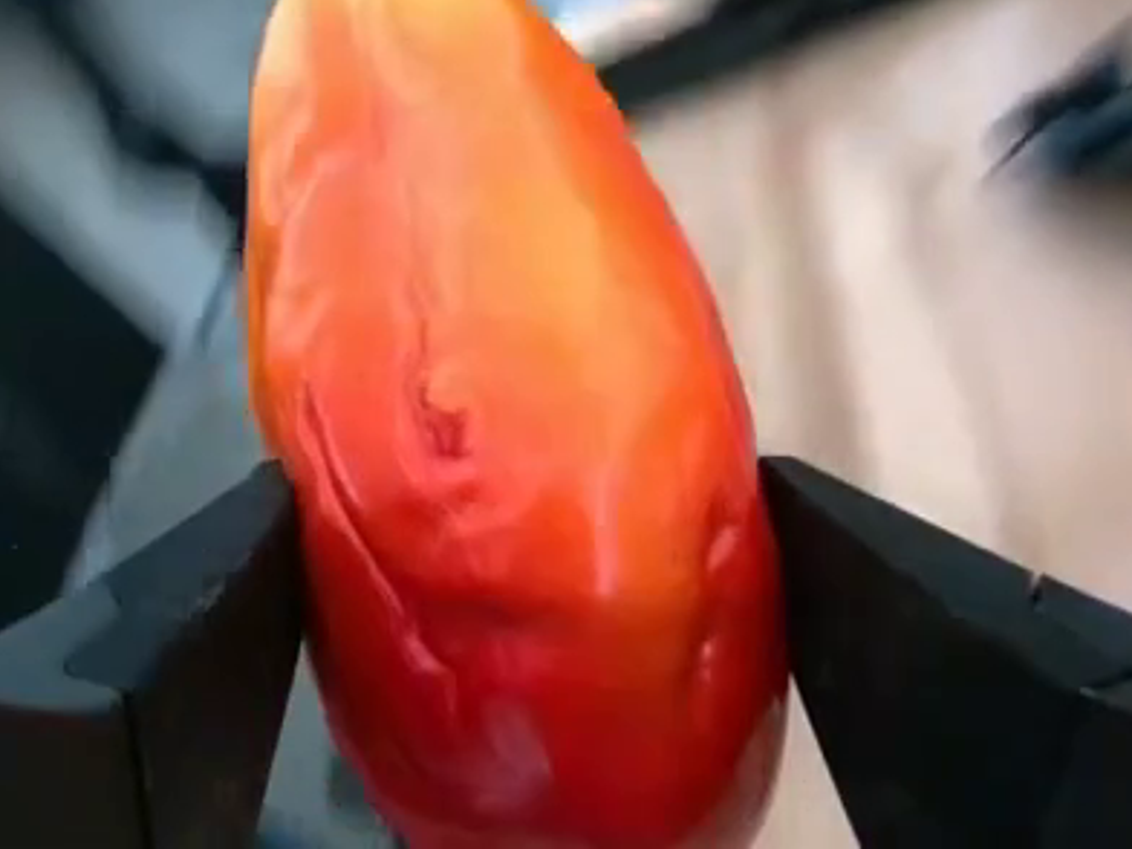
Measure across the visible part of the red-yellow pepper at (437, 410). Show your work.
True span: about 4.8 cm
Opposite edges: (274, 448), (727, 345)
Span in the image = sqrt((727 - 274)^2 + (448 - 345)^2) = 465 px
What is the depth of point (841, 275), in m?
0.435
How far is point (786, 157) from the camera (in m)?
0.508
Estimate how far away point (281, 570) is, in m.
0.089
